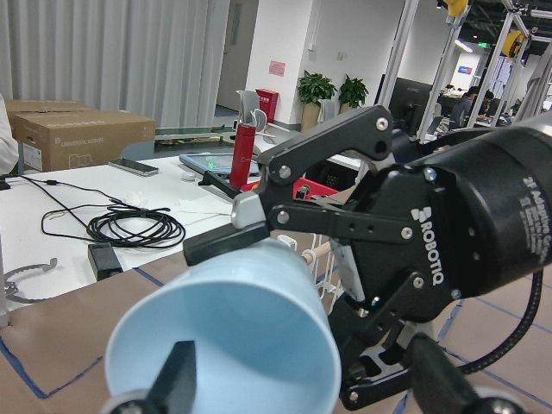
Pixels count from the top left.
lens-to-point at (148, 335) distance (millimeters):
149
the point at (533, 383) distance to camera (millimeters):
630
the point at (499, 130) observed depth (millimeters):
202
